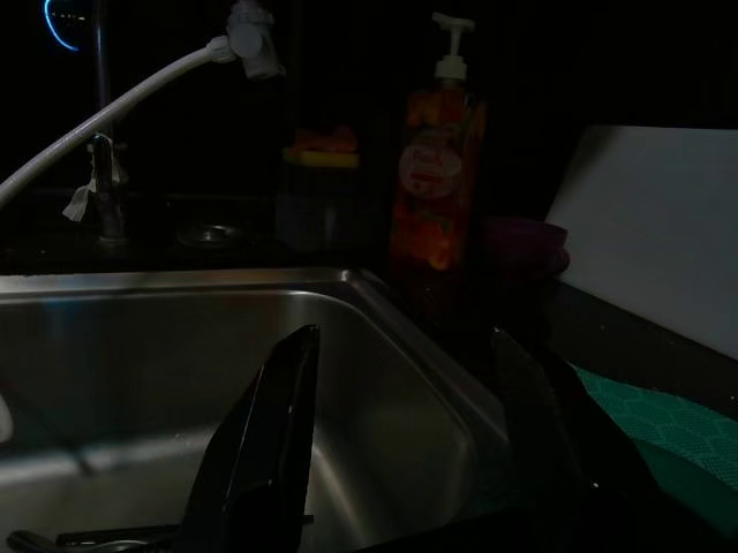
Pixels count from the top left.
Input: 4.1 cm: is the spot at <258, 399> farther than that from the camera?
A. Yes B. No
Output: A. Yes
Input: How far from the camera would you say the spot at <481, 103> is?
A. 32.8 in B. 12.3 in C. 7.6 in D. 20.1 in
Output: D. 20.1 in
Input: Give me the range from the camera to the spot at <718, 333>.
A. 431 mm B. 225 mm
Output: A. 431 mm
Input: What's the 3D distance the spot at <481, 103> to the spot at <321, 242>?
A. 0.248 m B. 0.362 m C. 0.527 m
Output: A. 0.248 m
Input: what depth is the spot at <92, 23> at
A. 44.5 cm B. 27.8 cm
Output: A. 44.5 cm
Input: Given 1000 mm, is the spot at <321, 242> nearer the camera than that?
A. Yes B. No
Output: A. Yes
